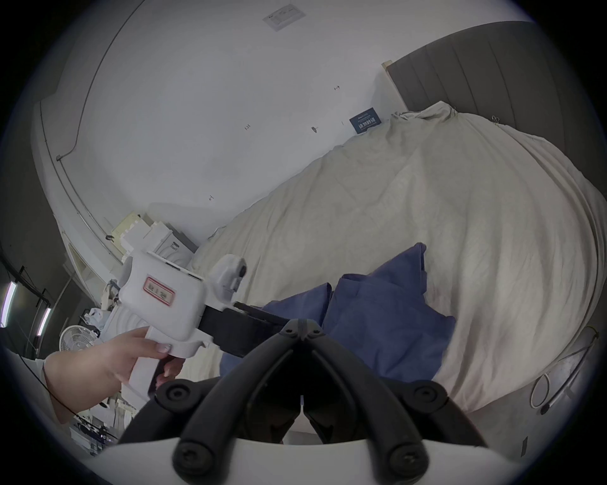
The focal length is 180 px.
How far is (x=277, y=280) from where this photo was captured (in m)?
0.42

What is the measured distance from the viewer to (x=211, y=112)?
3.000ft

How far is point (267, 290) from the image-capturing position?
0.42 meters

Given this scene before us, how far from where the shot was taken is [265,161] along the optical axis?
3.771 ft

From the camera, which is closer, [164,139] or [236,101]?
[236,101]

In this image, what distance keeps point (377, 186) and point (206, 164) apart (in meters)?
1.29

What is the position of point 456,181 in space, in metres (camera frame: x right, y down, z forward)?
(0.300, -0.120, 0.256)

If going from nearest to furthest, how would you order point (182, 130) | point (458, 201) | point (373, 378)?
point (373, 378) → point (458, 201) → point (182, 130)

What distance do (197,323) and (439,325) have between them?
9.61 inches

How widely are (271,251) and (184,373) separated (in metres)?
0.50

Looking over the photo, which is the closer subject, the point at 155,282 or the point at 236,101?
the point at 155,282

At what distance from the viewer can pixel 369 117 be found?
2.952ft

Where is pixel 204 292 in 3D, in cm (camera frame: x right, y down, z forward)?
(-8.9, 4.5, 14.1)

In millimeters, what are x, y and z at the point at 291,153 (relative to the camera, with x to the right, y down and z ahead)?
(-85, -594, 1106)

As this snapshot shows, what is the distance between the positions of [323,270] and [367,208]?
0.17 m

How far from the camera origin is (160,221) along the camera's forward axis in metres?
1.56

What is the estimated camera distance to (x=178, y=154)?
1.10 meters

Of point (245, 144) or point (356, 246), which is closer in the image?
point (356, 246)

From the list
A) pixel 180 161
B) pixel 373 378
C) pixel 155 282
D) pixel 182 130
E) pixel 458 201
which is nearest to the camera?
pixel 373 378

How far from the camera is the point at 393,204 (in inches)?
13.29

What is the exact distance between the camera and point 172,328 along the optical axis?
12.0cm

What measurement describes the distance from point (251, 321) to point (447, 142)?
22.39 inches

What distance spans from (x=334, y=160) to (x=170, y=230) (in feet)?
5.44
